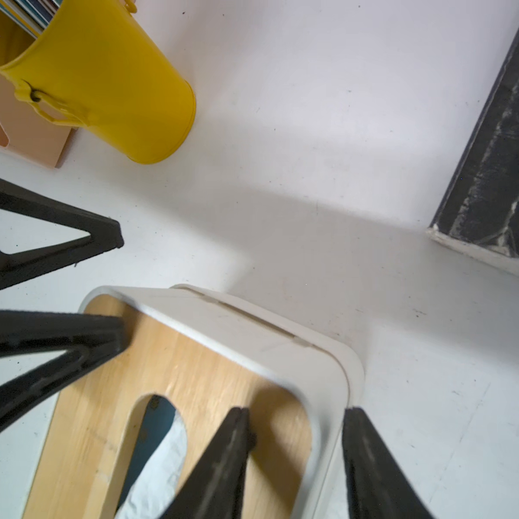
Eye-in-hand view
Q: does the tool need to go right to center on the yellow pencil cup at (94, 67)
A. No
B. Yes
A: A.
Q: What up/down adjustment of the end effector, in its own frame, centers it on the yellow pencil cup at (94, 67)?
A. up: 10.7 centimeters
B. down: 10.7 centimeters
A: A.
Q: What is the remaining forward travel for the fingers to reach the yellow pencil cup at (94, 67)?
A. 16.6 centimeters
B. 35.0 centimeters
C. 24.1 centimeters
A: A.
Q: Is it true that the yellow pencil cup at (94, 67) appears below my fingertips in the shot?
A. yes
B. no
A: B.
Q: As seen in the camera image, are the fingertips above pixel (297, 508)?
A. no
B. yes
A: B.
